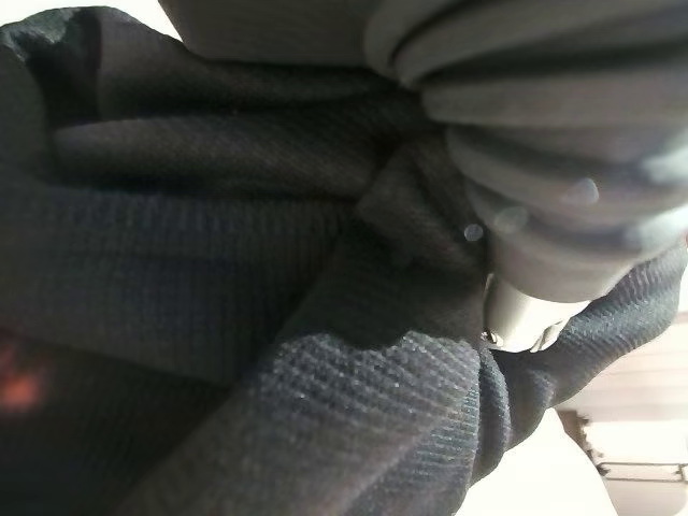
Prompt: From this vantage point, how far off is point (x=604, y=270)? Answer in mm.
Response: 65 mm

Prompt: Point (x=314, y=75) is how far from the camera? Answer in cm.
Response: 6.5 cm

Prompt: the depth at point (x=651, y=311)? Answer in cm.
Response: 9.1 cm

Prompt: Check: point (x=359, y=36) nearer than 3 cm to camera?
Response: No

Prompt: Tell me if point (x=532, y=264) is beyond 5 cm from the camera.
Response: Yes

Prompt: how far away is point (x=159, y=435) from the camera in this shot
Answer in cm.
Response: 6.8 cm

